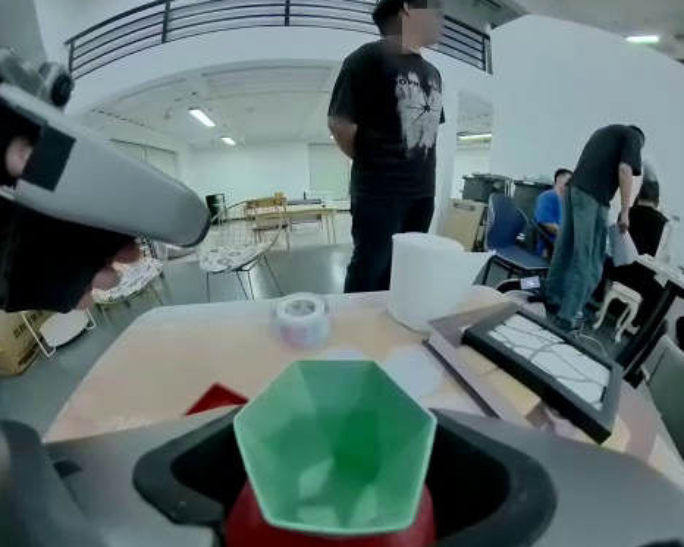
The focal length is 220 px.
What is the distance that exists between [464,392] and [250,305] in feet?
0.965

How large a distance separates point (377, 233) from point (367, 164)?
0.241 meters

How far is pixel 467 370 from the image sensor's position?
173 mm

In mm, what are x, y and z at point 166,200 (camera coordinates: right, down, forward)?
(-66, -29, 70)

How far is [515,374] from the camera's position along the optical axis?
0.145 meters

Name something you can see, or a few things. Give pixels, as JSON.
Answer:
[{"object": "green six-sided cup", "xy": [336, 448]}]

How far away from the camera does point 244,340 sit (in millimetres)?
239

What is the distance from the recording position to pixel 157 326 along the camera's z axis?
0.840 feet

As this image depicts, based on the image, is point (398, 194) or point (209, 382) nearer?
point (209, 382)

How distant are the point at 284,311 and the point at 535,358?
263mm

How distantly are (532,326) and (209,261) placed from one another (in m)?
1.250

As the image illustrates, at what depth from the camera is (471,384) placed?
167 mm

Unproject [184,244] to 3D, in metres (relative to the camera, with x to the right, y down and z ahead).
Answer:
(-0.070, -0.014, 0.086)

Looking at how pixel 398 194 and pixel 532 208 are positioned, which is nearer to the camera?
pixel 398 194

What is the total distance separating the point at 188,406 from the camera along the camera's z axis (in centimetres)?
15.0

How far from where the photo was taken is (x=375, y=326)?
271mm

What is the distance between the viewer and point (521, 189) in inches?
76.02

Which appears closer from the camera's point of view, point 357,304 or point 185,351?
point 185,351
